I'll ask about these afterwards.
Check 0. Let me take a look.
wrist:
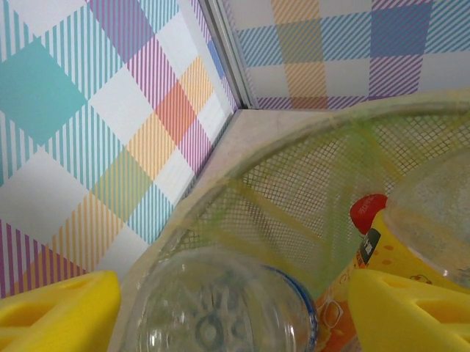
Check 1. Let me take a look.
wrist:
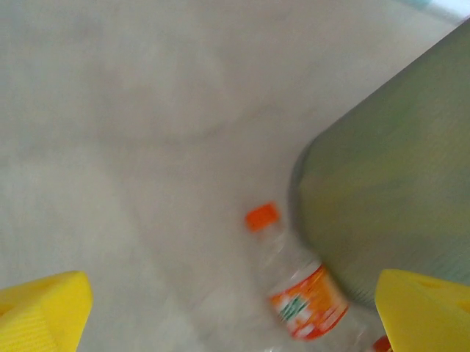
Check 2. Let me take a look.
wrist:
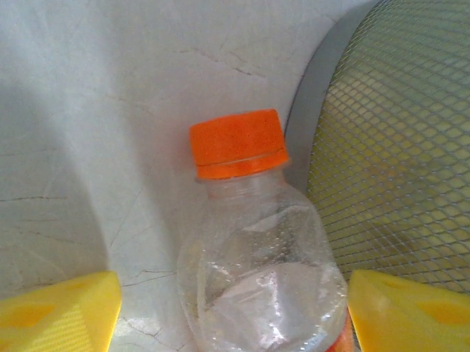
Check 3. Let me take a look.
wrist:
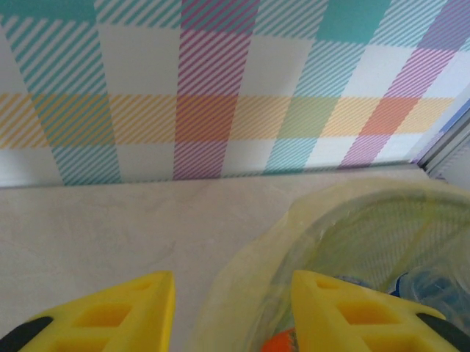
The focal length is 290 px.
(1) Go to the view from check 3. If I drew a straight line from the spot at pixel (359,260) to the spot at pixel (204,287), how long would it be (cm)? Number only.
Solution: 24.1
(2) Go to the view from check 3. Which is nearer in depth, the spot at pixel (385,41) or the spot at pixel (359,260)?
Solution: spot at pixel (359,260)
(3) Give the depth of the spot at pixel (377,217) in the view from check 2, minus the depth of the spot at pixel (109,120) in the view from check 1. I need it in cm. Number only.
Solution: -16.3
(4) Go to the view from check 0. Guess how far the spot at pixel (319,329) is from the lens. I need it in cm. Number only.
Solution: 18.5
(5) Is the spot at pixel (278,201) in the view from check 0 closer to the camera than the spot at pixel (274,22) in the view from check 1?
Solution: Yep
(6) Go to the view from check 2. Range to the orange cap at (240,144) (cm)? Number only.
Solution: 8.6
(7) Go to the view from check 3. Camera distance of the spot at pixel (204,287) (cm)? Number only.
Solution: 39.2
